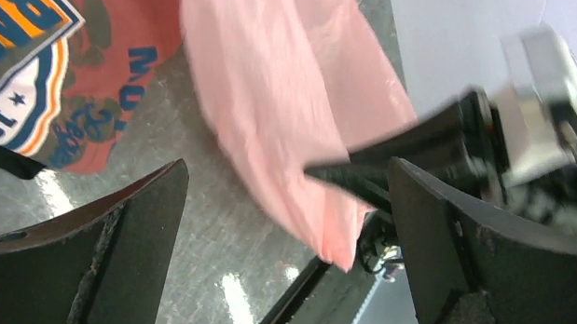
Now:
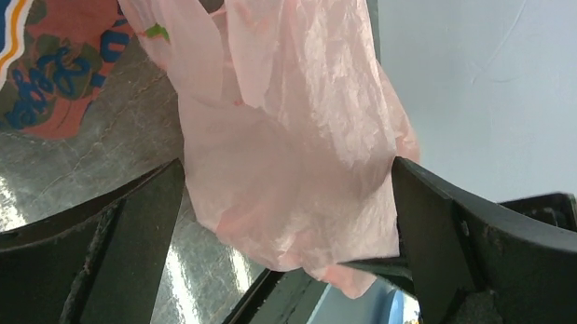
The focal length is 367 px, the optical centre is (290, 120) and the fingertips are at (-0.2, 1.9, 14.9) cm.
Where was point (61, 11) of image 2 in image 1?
[87, 77]
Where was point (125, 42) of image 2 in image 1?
[141, 92]
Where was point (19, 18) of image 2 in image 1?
[56, 86]
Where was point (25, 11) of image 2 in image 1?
[60, 81]
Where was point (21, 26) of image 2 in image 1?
[58, 92]
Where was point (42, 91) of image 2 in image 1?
[76, 138]
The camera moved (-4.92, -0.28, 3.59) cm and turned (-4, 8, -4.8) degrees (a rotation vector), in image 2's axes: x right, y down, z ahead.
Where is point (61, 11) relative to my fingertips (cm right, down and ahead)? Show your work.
Same point in image 1: (87, 77)
Lens distortion: small
Corrected for the turn = (87, 77) rotated by (4, -8, 4.8) degrees = (17, 24)
Disparity in x = 17 - 61 = -44 px
Pixels from centre = 17 - 290 = -273 px
Depth = (focal length · move right - pixels from centre · move ahead) / disparity = (367 · (-4.92) - (-273) · 3.59) / (-44) = (-1805.64 - (-980.07)) / (-44) = -825.57 / (-44) = 18.8 cm
Right of the camera = (x - centre x) · depth / focal length = (61 - 290) · 18.8 / 367 = -11.7 cm
Down from the camera = (y - centre y) · depth / focal length = (11 - 120) · 18.8 / 367 = -5.6 cm
Offset = (right, down, depth) - fingertips = (-11.7, -5.6, 18.8) - (-0.2, 1.9, 14.9) = (-11.5, -7.5, 3.9) cm
Between the fingers? no
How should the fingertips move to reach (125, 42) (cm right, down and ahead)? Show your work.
Same point in image 1: (141, 92)
Lens distortion: small
Corrected for the turn = (141, 92) rotated by (4, -8, 4.8) degrees = (80, 47)
Disparity in x = 80 - 125 = -45 px
Pixels from centre = 80 - 290 = -210 px
Depth = (focal length · move right - pixels from centre · move ahead) / disparity = (367 · (-4.92) - (-210) · 3.59) / (-45) = (-1805.64 - (-753.9)) / (-45) = -1051.74 / (-45) = 23.4 cm
Right of the camera = (x - centre x) · depth / focal length = (125 - 290) · 23.4 / 367 = -10.5 cm
Down from the camera = (y - centre y) · depth / focal length = (42 - 120) · 23.4 / 367 = -5.0 cm
Offset = (right, down, depth) - fingertips = (-10.5, -5.0, 23.4) - (-0.2, 1.9, 14.9) = (-10.3, -6.9, 8.5) cm
Between the fingers? no
